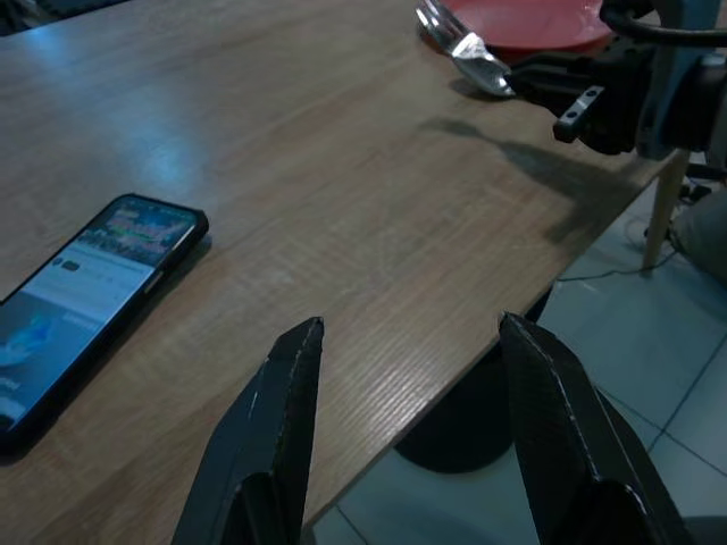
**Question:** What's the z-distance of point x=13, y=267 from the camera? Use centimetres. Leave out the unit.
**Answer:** 27.3

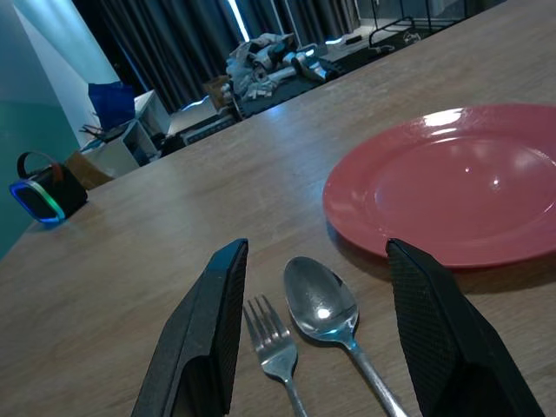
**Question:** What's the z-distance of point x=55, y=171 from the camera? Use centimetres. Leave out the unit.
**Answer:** 55.9

